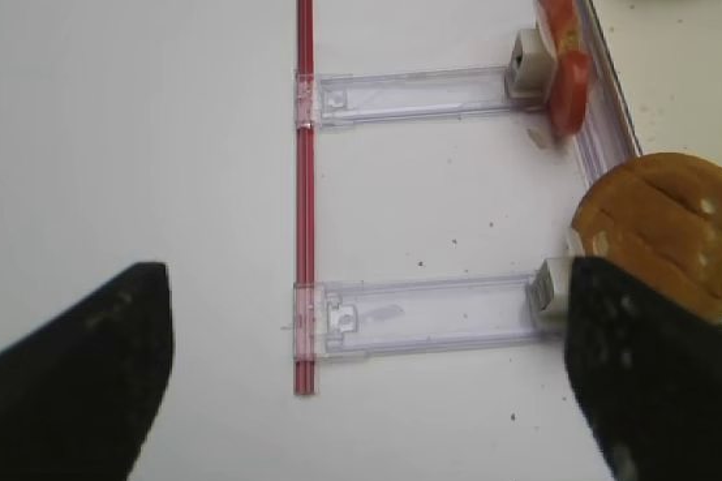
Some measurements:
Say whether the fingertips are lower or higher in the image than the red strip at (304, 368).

The fingertips are higher in the image.

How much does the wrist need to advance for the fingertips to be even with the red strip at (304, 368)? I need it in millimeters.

Around 156mm forward.

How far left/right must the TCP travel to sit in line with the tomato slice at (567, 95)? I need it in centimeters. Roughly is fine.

Estimate: 11cm right.

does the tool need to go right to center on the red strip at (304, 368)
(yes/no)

No.

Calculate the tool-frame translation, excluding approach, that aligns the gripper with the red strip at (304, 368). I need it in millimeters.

It's 29mm left and 144mm down in the gripper's frame.

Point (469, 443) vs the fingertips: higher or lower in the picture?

Point (469, 443) is lower in the picture.

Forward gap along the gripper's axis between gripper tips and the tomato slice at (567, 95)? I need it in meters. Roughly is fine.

About 0.22m.

